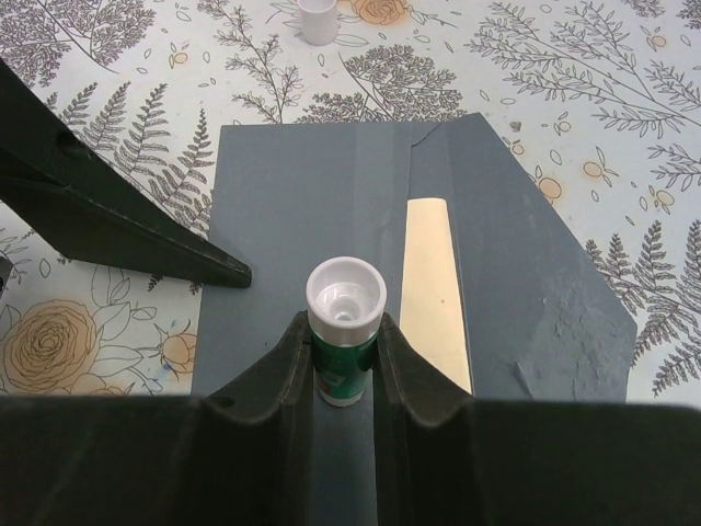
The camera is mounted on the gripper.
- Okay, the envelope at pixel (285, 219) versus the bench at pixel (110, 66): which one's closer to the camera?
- The envelope.
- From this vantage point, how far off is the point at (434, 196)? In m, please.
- 0.196 m.
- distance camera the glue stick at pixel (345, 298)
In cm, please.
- 10.6 cm.
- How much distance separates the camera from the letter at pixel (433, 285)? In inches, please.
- 7.1 in.
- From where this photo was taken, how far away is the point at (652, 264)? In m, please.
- 0.184 m.
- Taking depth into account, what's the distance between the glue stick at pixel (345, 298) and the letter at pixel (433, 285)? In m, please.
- 0.083 m.
